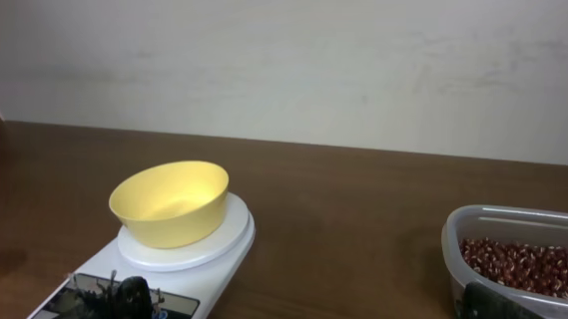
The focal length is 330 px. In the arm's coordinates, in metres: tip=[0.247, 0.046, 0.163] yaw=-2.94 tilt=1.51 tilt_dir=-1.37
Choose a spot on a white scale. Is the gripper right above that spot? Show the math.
White scale: pixel (192, 269)
Spot straight below the gripper: below the picture
Error right in the picture ≈ -0.121 m
Error up in the picture ≈ 0.171 m
Picture right, in the arm's axes = (cos(yaw), sin(yaw)) = (cos(-2.94), sin(-2.94)) = (-0.980, -0.200)
Picture up, in the arm's axes = (-sin(yaw), cos(yaw)) = (0.200, -0.980)
Move = error right × picture right + error up × picture up = -0.121 × (-0.980, -0.200) + 0.171 × (0.200, -0.980) = (0.153, -0.143) m
Goal = tip + move = (0.247, 0.046) + (0.153, -0.143) = (0.400, -0.097) m
Length of the move = √(0.153² + (-0.143)²) = 0.209 m
Lined up (within 0.02 m)? 0.209 ≥ 0.02, so no
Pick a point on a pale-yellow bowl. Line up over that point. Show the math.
Pale-yellow bowl: pixel (167, 202)
Spot straight below the gripper: below the picture
Error right in the picture ≈ -0.176 m
Error up in the picture ≈ 0.261 m
Picture right, in the arm's axes = (cos(yaw), sin(yaw)) = (cos(-2.94), sin(-2.94)) = (-0.980, -0.200)
Picture up, in the arm's axes = (-sin(yaw), cos(yaw)) = (0.200, -0.980)
Move = error right × picture right + error up × picture up = -0.176 × (-0.980, -0.200) + 0.261 × (0.200, -0.980) = (0.225, -0.221) m
Goal = tip + move = (0.247, 0.046) + (0.225, -0.221) = (0.472, -0.175) m
Length of the move = √(0.225² + (-0.221)²) = 0.315 m
Lined up before moving (within 0.02 m)? 0.315 ≥ 0.02, so no
